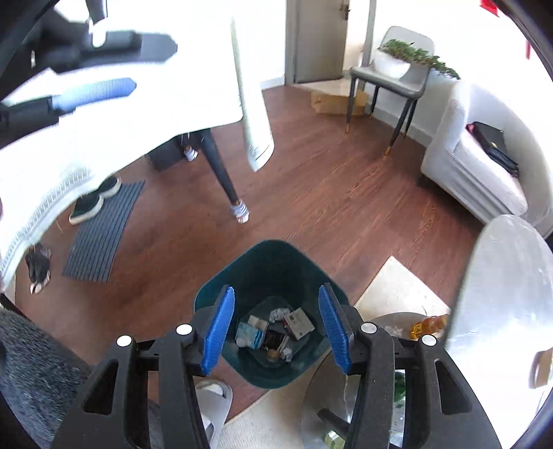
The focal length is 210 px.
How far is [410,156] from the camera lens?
3.554 ft

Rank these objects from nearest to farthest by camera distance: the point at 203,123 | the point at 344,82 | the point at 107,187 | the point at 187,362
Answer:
the point at 187,362 < the point at 203,123 < the point at 107,187 < the point at 344,82

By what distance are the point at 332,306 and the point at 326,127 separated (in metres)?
1.36

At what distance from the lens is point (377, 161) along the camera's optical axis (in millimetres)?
1020

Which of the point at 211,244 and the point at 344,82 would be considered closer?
the point at 211,244

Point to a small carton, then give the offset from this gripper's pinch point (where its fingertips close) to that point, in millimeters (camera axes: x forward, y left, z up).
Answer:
(299, 323), offset (407, -62, -209)

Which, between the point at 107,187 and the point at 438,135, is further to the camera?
the point at 107,187

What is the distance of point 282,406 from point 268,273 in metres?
0.38

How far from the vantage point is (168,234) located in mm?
753

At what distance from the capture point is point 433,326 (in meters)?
0.34

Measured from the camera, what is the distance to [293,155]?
1.02 meters

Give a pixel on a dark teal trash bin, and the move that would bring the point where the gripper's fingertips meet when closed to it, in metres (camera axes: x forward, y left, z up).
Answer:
(277, 256), offset (0.307, -0.001, -0.011)

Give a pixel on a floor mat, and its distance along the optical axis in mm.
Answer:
(100, 231), 757 mm

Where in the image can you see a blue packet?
(250, 337)

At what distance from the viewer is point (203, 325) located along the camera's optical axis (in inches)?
3.17

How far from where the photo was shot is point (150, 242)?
2.396ft

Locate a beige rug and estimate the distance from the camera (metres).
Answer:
(397,294), 0.609 metres

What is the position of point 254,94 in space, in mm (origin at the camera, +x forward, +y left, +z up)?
(364, 44, 280)

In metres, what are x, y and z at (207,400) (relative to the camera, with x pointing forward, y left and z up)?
(0.398, 0.176, -0.430)

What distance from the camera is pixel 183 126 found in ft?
1.14

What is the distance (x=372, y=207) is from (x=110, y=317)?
1.13m
